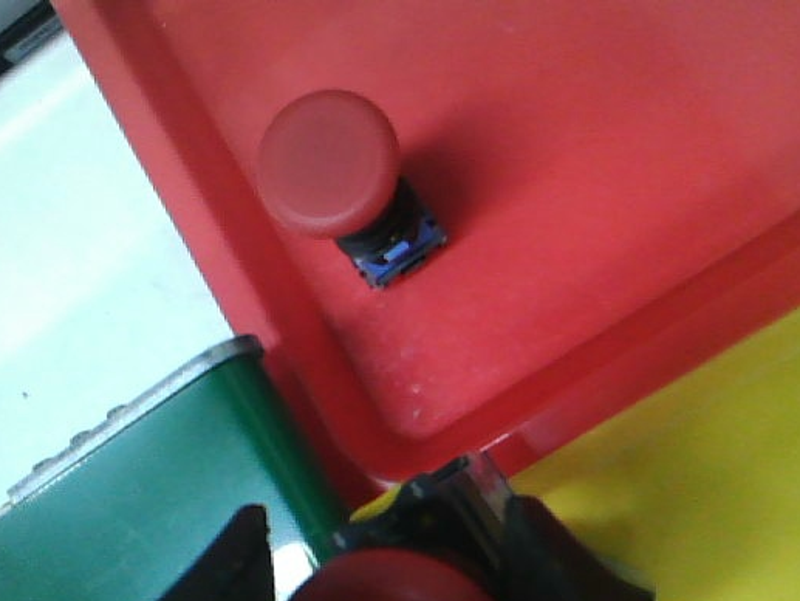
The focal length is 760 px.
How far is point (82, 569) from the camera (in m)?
0.211
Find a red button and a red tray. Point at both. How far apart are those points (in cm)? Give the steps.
Red button: pixel (328, 155), depth ≈ 19.7 cm
Red tray: pixel (647, 174), depth ≈ 25.0 cm
Difference in the image plane ≈ 10.0 cm
Depth difference = 25.0 - 19.7 = 5.3 cm
Straight-line distance = sqrt(difference in the image plane^2 + depth difference^2) = sqrt(10.0^2 + 5.3^2) = 11.3 cm
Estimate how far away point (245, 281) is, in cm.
24.7
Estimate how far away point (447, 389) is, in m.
0.257
